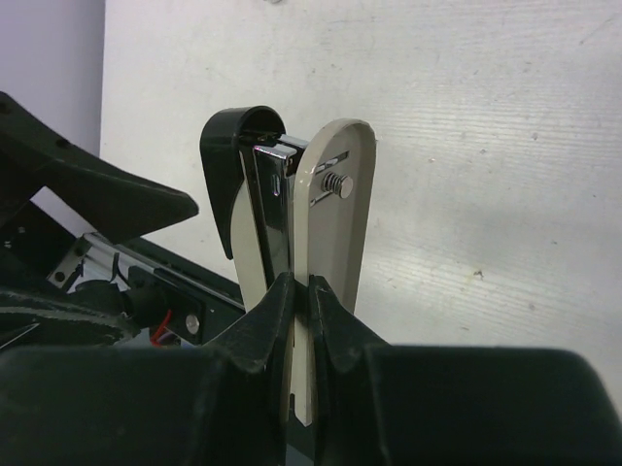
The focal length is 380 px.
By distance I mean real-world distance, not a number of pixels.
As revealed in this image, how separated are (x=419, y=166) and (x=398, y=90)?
0.238 feet

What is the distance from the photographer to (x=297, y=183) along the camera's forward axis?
0.383 feet

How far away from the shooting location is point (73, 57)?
26.96 inches

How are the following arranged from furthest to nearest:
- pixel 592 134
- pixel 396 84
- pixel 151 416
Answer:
pixel 396 84 > pixel 592 134 > pixel 151 416

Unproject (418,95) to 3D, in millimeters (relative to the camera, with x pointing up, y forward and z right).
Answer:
(121, 337, 97)

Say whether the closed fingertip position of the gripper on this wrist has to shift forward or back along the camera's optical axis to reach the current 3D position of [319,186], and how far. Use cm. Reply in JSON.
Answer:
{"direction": "back", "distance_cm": 1.9}

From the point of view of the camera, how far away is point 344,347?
0.250 feet

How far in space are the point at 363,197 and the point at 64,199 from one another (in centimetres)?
17.1

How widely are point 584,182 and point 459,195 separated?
0.288 feet

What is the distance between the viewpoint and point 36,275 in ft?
0.656

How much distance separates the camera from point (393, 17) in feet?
1.133

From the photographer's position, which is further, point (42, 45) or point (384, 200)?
point (42, 45)

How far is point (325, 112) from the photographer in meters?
0.398

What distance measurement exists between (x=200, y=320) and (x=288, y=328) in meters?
0.489

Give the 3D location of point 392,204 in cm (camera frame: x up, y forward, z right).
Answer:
(2.6, 36.1, 7.8)

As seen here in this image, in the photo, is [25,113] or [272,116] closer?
[272,116]

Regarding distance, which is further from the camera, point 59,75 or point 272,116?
point 59,75

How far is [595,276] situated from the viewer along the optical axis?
27.0 cm

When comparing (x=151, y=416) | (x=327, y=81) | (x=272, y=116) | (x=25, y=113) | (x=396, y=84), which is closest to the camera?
(x=151, y=416)

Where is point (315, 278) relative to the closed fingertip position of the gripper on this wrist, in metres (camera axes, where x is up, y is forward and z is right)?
(0.003, -0.017, 0.005)

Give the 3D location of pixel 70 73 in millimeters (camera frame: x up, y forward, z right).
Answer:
(289, 688, -434)

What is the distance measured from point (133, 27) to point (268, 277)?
0.621 meters

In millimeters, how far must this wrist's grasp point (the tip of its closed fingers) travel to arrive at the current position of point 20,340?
118

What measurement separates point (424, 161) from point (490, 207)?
2.70 inches

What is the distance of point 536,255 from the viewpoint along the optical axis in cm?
29.2

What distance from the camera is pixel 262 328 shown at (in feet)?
0.288

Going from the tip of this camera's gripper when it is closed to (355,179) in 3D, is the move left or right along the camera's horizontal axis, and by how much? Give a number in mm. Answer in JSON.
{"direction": "right", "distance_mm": 22}
